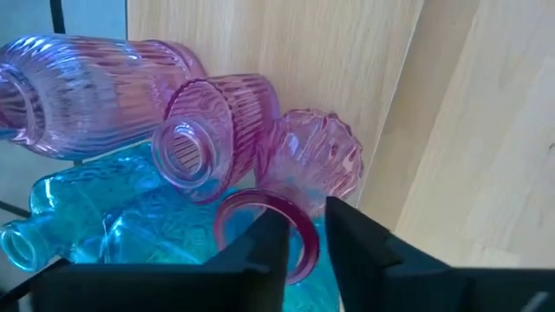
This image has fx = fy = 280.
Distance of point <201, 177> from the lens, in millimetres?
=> 128 millimetres.
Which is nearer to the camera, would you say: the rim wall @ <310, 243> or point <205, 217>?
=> The rim wall @ <310, 243>.
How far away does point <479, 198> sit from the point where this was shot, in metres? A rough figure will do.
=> 0.21 metres.
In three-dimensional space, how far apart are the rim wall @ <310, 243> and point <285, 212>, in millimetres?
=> 16 millimetres.
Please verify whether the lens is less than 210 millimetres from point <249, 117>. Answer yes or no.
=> Yes.
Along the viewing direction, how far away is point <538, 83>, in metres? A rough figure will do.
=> 0.18 metres.
